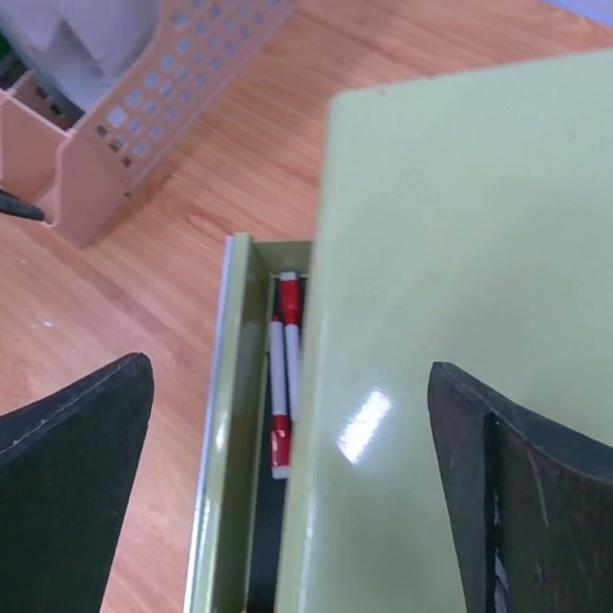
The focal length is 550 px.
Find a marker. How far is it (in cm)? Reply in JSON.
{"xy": [280, 411], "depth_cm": 36.9}
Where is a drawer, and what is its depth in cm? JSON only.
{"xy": [222, 529], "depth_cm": 30.6}
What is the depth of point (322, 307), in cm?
22.9
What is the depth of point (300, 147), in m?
0.478
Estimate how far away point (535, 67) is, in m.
0.233
